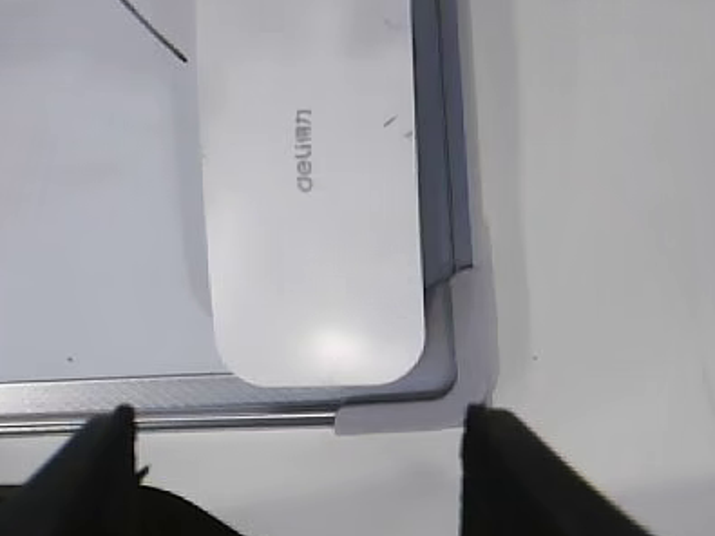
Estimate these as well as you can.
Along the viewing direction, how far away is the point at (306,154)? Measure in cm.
24.4 cm.

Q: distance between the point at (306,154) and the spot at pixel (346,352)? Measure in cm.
5.6 cm.

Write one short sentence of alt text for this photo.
A white rounded object rests at the corner of a metal-framed white board, with dark gripper fingers at the bottom.

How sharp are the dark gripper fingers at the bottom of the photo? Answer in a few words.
Blurry and out of focus

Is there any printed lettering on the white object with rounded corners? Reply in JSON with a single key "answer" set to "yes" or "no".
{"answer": "yes"}

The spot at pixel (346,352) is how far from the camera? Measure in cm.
25.0 cm.

